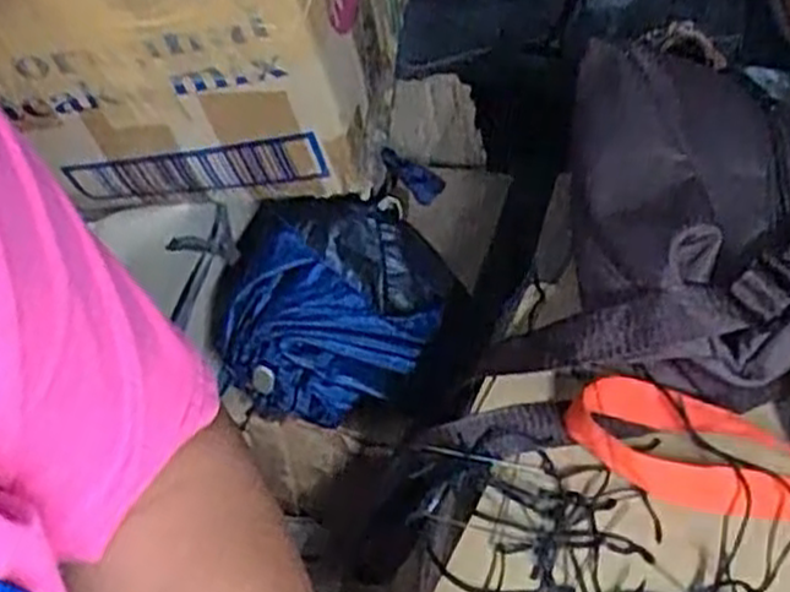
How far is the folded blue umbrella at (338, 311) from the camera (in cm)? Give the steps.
Edge pixels: (215, 295), (465, 295)
Actual size ≈ 16.5 cm
Apparent size = 465 - 215 = 250 px
Focal length ≈ 910 px
Depth = focal length × actual size / apparent size = 910 × 16.5 / 250 = 60.1 cm
